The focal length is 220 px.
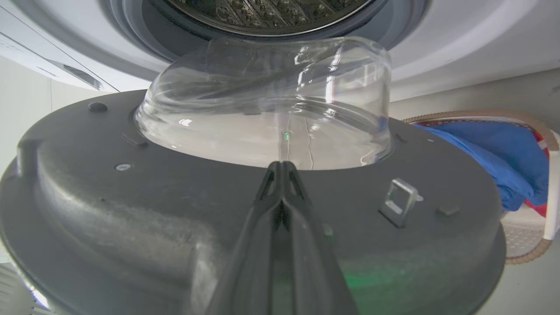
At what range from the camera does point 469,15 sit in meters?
0.209

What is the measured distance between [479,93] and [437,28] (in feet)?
0.934

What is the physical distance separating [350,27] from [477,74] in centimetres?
23.4

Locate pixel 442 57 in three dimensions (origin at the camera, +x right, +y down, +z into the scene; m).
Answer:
(0.228, -0.136, 0.292)

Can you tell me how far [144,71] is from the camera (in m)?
0.362

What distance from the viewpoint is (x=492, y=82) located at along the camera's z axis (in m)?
0.401

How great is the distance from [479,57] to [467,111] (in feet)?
0.359

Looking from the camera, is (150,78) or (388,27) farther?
(150,78)

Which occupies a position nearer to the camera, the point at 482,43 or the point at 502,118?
the point at 482,43

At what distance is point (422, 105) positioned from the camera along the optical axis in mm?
496

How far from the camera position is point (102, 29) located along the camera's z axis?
233 mm

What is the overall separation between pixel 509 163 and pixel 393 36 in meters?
0.308

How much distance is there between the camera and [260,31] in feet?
1.494

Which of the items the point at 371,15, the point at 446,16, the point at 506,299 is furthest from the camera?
the point at 506,299

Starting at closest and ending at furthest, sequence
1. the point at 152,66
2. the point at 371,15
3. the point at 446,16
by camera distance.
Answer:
1. the point at 446,16
2. the point at 371,15
3. the point at 152,66

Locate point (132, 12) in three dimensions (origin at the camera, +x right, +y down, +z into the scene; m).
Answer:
(-0.145, -0.142, 0.208)

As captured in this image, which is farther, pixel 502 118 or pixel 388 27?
pixel 502 118

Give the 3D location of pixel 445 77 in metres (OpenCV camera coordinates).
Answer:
(0.290, -0.134, 0.364)

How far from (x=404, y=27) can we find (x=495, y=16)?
0.269ft

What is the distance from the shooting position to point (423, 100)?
49.3 cm

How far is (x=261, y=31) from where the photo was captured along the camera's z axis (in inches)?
18.01

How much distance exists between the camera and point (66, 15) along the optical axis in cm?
20.2

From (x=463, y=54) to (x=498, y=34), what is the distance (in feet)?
0.178
